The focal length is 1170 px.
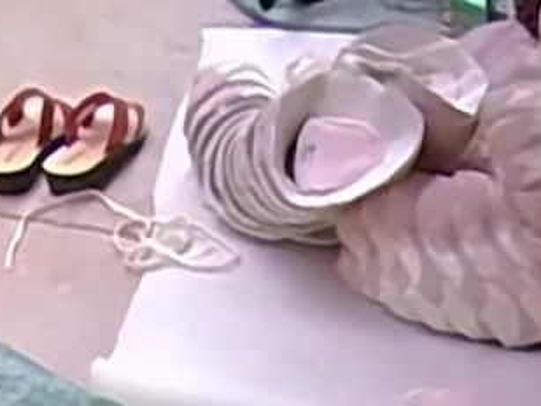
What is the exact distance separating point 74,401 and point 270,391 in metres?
0.475

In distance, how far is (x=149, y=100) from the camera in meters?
2.018

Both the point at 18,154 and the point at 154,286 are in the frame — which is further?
the point at 18,154

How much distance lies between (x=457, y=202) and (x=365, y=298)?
227mm

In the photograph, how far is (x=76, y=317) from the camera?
140.1 centimetres

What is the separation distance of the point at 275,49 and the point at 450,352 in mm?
1107

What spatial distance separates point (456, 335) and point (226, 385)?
0.876 feet

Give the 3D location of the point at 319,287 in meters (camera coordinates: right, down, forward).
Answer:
(0.060, 0.103, 1.420)

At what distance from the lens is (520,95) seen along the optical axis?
4.058ft

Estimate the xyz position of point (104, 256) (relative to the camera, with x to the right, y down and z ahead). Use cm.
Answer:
(-20.6, 6.7, 147.1)

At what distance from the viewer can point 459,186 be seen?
1203 millimetres

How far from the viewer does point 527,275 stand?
122.5 cm

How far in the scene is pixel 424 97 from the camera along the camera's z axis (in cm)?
126.3

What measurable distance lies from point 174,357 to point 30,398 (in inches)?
20.04

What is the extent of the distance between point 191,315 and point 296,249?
8.10 inches

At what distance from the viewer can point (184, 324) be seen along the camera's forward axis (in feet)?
4.247

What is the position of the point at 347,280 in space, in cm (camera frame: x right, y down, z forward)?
(9.4, 9.5, 142.1)

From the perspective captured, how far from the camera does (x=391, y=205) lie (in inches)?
51.75

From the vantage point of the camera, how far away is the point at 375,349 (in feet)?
4.181
